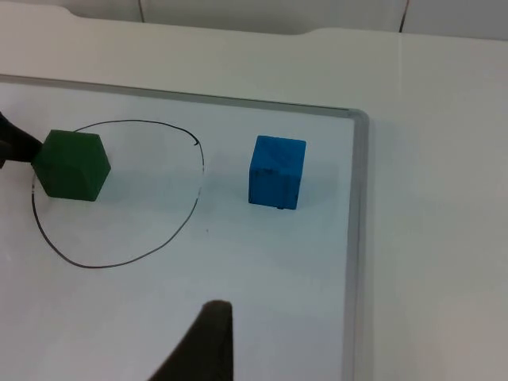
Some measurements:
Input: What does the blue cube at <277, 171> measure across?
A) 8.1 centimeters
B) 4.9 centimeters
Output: B
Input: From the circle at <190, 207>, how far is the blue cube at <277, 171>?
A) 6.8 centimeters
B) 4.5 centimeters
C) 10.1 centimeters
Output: C
